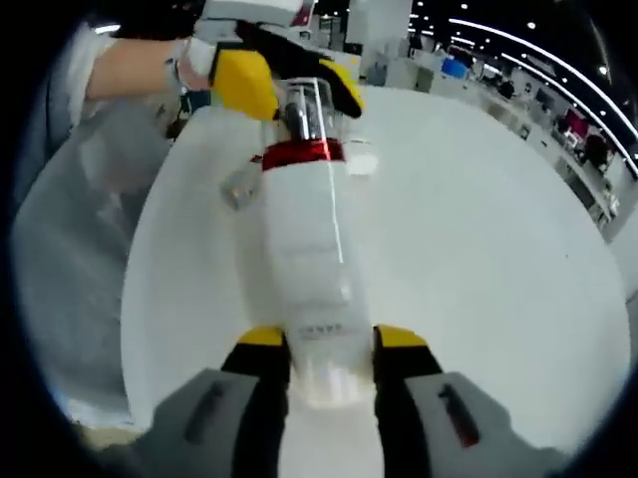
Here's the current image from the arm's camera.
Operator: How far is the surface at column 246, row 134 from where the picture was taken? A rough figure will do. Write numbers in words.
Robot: Thirty centimetres.
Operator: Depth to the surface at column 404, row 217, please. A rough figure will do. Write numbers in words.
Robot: Twenty centimetres.
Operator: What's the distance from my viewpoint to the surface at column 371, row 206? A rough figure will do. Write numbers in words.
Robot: Twenty-one centimetres.
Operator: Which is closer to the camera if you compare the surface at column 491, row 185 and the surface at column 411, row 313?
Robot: The surface at column 411, row 313.
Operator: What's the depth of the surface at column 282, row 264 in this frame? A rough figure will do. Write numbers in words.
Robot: Eight centimetres.
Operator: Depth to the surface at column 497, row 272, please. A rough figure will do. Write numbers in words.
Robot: Sixteen centimetres.
